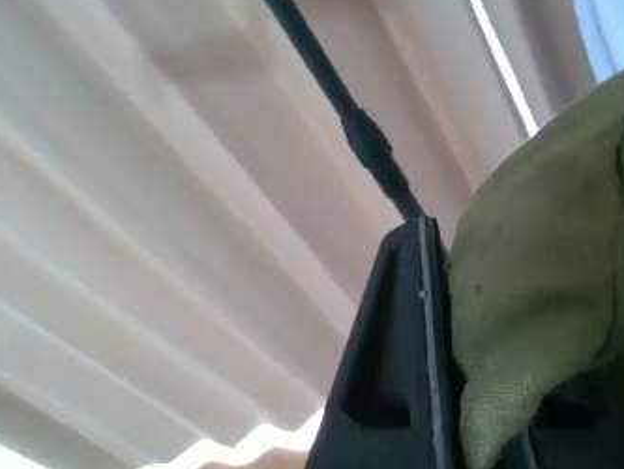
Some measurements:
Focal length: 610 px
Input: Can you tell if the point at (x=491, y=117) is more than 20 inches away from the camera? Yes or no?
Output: yes
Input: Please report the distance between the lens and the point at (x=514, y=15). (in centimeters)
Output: It's 71.7 centimeters away.
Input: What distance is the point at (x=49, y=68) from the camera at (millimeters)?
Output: It's about 794 millimeters away.
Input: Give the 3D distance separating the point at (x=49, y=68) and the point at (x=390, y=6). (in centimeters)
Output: I'd say 42.0 centimeters.
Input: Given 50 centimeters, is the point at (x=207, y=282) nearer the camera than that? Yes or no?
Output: no
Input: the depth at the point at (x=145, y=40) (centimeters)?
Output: Somewhere near 78.4 centimeters.
